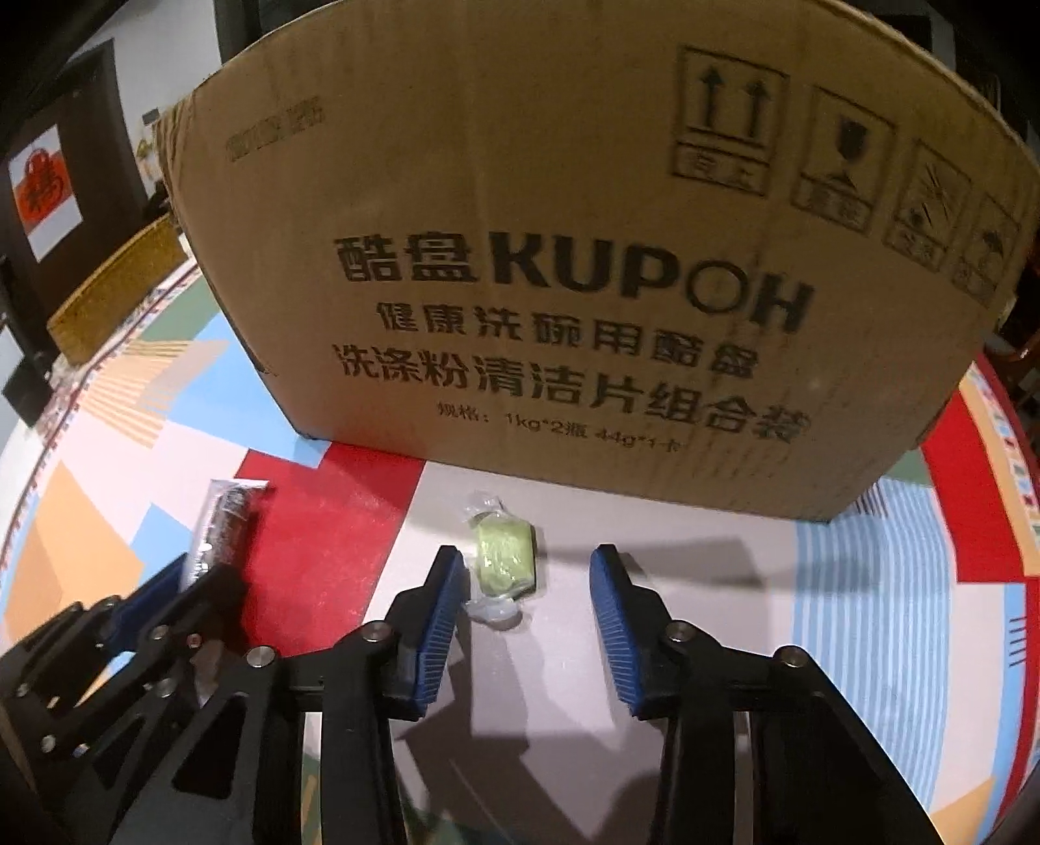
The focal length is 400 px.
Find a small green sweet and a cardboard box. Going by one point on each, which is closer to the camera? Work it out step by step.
Small green sweet: pixel (504, 538), depth ~ 12.6 cm
Cardboard box: pixel (688, 250), depth ~ 6.1 cm
Compare the depths: 6.1 < 12.6
Answer: cardboard box
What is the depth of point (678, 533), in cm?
12.9
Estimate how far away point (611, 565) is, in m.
0.103
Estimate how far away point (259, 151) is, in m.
0.055
